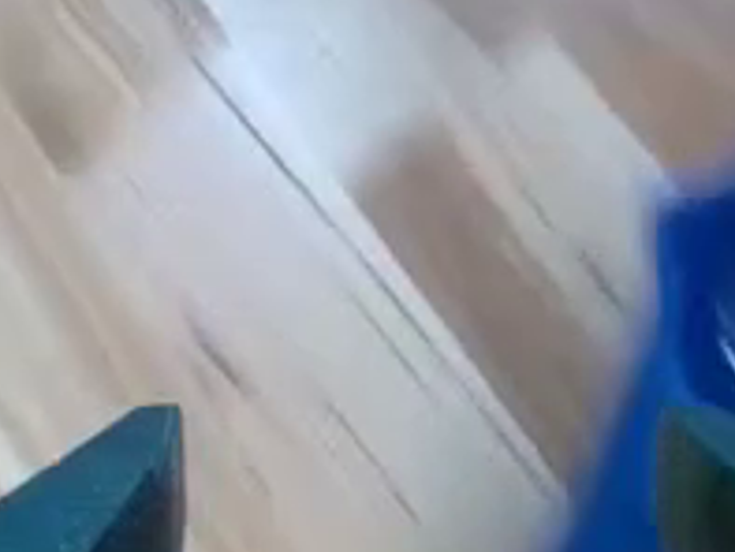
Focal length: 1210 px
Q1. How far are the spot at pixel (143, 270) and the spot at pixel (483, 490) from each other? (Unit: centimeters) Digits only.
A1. 7.5

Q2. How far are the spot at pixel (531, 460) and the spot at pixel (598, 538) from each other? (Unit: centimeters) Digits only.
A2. 2.5

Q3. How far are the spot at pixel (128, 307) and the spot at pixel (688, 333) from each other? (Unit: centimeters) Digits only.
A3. 10.4

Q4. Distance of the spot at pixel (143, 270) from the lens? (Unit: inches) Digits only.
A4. 8.9

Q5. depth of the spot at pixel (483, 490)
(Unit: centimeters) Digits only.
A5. 20.1

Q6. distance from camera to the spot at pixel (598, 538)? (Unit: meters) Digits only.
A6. 0.176

